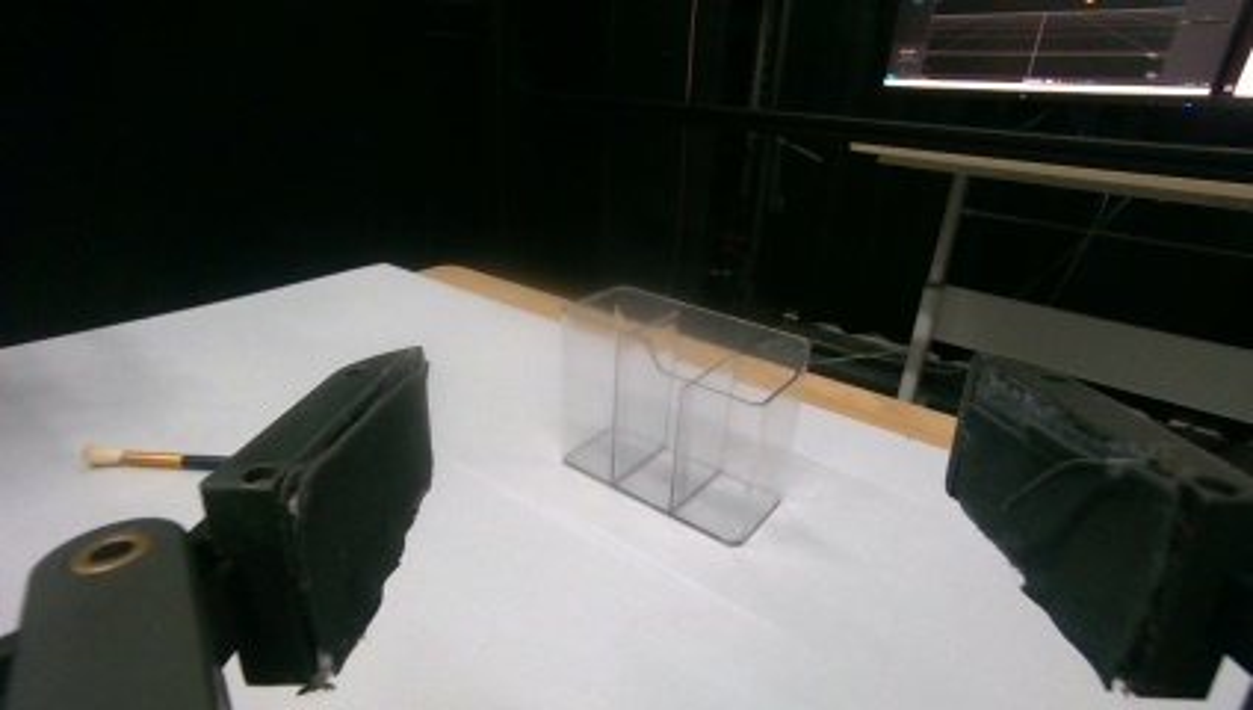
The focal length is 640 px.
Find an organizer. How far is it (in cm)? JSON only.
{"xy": [698, 436], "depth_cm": 32.9}
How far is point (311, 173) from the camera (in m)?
1.290
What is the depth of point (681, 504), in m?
0.352
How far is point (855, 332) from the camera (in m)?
2.250
